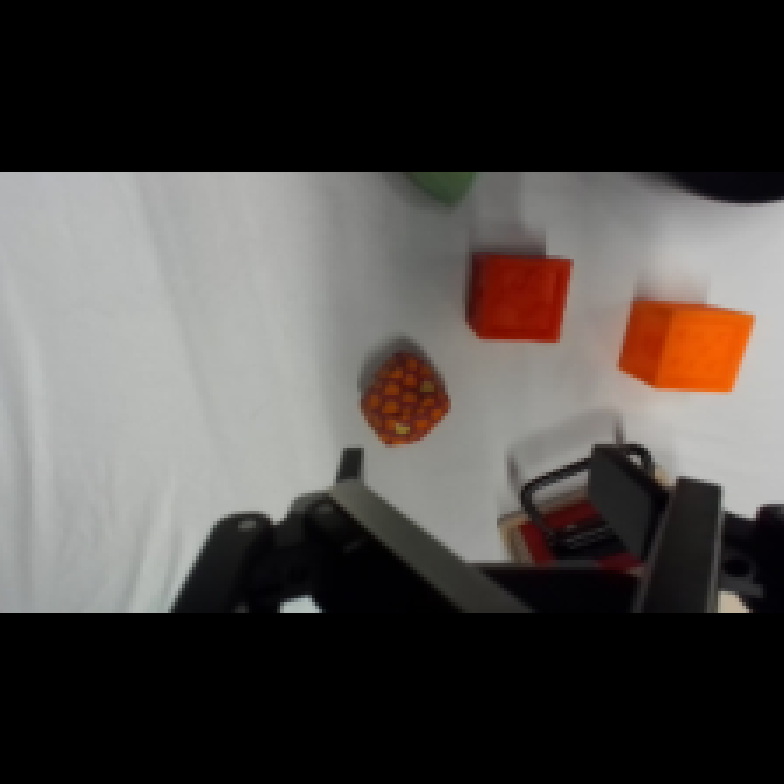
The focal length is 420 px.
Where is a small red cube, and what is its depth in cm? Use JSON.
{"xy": [512, 299], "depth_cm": 28.5}
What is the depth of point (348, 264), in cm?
32.5
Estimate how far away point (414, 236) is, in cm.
31.8
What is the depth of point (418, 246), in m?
0.320
